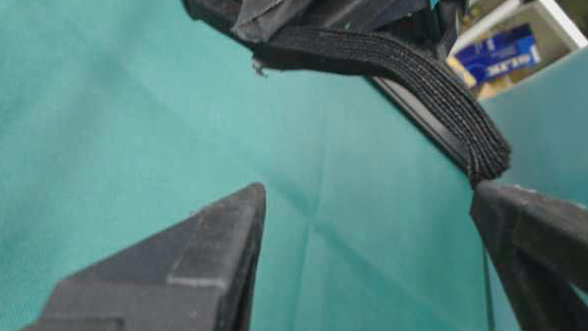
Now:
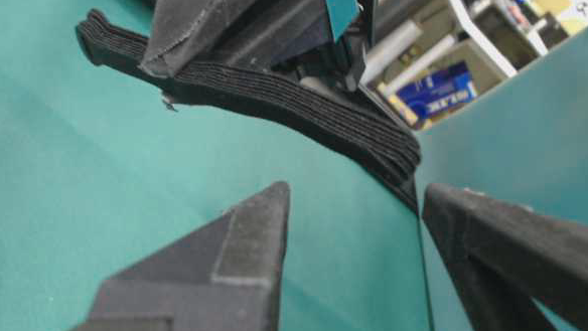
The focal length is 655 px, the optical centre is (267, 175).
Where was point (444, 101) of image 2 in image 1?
[505, 64]
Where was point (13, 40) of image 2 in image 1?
[92, 4]
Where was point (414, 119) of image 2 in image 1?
[472, 82]
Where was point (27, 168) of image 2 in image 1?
[107, 132]
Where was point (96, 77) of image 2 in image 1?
[169, 42]
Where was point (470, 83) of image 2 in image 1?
[533, 46]
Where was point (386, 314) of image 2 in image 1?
[444, 284]
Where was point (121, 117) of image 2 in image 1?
[193, 82]
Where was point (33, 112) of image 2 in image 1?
[112, 76]
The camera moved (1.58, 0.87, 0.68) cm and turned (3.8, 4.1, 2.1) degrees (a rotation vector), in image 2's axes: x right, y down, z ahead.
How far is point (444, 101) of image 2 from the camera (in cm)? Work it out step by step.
Match in image 1: (505, 64)
Lens distortion: small
With the camera's turn undone = (505, 64) rotated by (-3.8, -4.1, -2.1) degrees = (448, 103)
Parallax in x = 448 - 444 = 4 px, too small to triangulate
Depth by eye ≈ 260.3 cm
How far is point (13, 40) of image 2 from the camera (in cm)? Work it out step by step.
Match in image 1: (92, 4)
Lens distortion: small
With the camera's turn undone = (92, 4) rotated by (-3.8, -4.1, -2.1) degrees = (38, 54)
Parallax in x = 38 - 13 = 25 px
Pixels from centre = 38 - 267 = -229 px
Depth = (focal length * move right - pixels from centre * move ahead) / parallax = (655 * 1.58 - (-229) * 0.68) / 25 = (1034.9 - (-155.72)) / 25 = 1190.62 / 25 = 47.6 cm
